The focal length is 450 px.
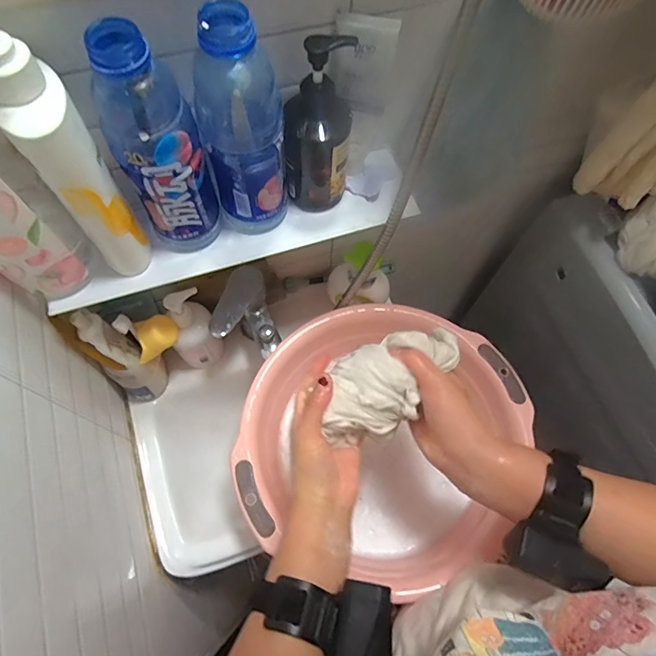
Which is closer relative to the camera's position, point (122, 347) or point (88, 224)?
point (88, 224)

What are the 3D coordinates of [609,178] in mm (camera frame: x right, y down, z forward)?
(352, -186, 559)

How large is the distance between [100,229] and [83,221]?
0.01 metres

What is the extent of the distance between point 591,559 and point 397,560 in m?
0.25

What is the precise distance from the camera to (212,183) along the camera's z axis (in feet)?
1.44

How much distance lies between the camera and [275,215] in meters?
0.47

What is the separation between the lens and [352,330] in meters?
0.61

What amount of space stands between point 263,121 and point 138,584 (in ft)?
1.66

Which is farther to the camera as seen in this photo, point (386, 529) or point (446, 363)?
point (386, 529)

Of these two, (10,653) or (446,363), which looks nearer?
(10,653)

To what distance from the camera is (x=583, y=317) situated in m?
0.74

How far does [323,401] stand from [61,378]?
0.29 meters

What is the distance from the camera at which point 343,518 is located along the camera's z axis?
1.288 feet

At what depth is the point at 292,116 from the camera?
0.41 m

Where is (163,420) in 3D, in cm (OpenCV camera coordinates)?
(-25.0, 14.0, 67.9)

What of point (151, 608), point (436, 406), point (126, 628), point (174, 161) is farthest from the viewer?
point (151, 608)

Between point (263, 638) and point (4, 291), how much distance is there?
37.5 cm

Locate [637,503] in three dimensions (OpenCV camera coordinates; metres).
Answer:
(0.251, 0.142, 0.362)

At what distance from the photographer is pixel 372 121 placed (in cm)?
45.1

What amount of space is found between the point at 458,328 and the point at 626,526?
292mm

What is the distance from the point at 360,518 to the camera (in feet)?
1.86

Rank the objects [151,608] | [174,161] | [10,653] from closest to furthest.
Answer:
1. [10,653]
2. [174,161]
3. [151,608]

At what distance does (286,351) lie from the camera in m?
0.59
